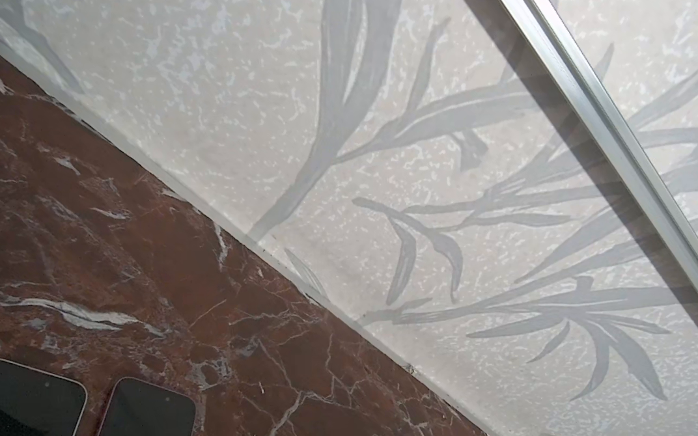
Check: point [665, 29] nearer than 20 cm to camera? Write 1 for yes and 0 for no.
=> 0
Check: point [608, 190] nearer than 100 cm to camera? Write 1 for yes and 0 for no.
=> 1
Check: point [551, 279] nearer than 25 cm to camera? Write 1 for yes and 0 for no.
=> 0
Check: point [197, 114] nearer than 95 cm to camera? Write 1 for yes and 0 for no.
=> 1
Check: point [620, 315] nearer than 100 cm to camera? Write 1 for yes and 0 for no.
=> 1
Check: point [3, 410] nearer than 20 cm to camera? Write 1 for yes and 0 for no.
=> 0
